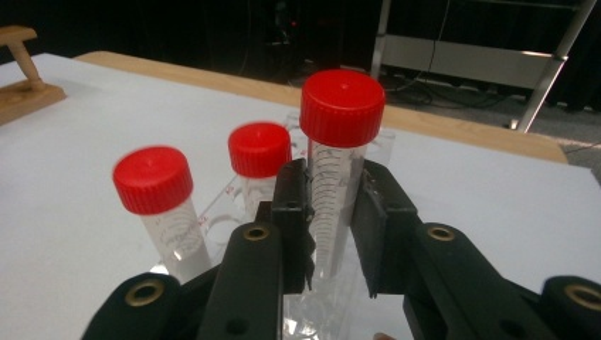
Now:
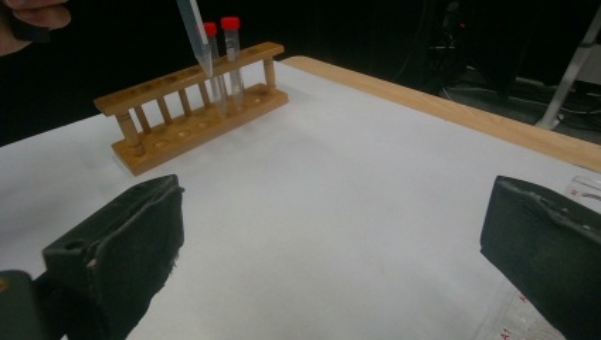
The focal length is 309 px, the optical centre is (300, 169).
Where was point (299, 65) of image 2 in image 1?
[95, 60]
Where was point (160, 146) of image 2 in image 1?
out of view
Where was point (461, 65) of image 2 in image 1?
[300, 59]
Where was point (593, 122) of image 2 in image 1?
[400, 97]
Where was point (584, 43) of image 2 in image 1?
[379, 33]
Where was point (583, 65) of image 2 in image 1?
[383, 52]
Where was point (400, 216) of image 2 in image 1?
hidden
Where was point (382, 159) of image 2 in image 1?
[165, 139]
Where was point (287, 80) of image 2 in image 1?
[69, 75]
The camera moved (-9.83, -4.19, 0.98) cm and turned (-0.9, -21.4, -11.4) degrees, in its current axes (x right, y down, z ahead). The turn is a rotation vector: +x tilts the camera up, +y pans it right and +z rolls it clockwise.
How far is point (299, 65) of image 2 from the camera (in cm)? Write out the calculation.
In image 1: (95, 60)
Lens distortion: small
Corrected for the turn = (95, 60) rotated by (0.9, 21.4, 11.4) degrees = (253, 47)
Disparity in x = 253 - 299 = -46 px
Pixels from centre = 253 - 300 = -47 px
Depth = (focal length * move right - pixels from centre * move ahead) / disparity = (309 * (-9.83) - (-47) * 0.98) / (-46) = (-3037.47 - (-46.06)) / (-46) = -2991.41 / (-46) = 65.0 cm
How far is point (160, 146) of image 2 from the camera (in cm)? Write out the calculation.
In image 1: out of view, so can't triangulate
Depth by eye ~ 37.2 cm
